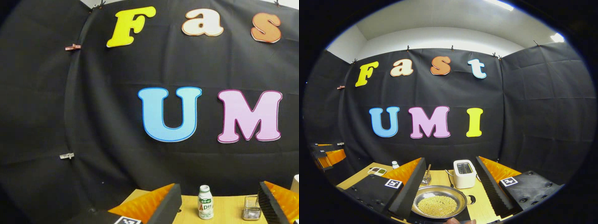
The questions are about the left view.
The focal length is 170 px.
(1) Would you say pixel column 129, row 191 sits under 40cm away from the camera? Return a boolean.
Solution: False
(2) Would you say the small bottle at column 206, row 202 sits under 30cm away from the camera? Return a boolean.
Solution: False
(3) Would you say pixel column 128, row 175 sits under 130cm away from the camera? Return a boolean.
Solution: True
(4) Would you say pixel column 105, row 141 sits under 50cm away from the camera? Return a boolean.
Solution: False
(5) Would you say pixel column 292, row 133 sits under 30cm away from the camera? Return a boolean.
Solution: False
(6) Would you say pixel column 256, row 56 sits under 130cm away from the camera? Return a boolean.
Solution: True
